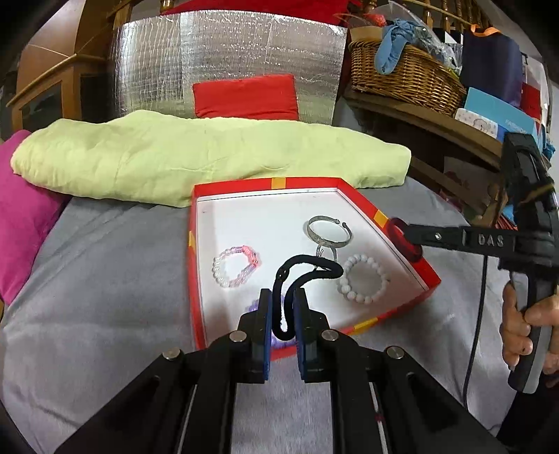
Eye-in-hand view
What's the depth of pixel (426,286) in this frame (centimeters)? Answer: around 21.7 centimeters
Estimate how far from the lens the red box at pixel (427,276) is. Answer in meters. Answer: around 0.218 meters
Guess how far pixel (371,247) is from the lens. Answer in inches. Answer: around 10.8 inches
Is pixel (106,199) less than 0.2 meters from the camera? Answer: no
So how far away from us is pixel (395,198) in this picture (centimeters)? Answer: around 43.1 centimeters
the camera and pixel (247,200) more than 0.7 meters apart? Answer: no
